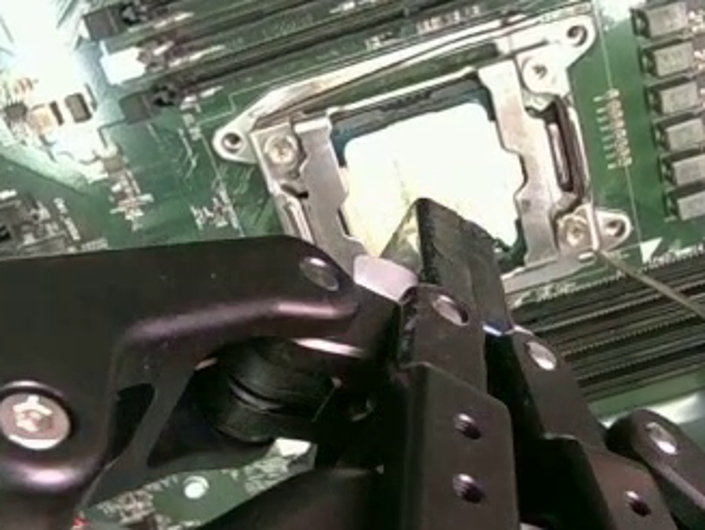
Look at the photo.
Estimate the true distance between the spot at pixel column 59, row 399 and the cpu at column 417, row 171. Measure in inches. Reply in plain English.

That's roughly 6.5 inches.

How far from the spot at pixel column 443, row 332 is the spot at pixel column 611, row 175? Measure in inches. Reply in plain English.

I get 5.5 inches.

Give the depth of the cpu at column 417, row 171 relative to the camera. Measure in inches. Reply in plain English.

Roughly 9.0 inches from the viewpoint.

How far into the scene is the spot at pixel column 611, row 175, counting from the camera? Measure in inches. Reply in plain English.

Approximately 9.4 inches.

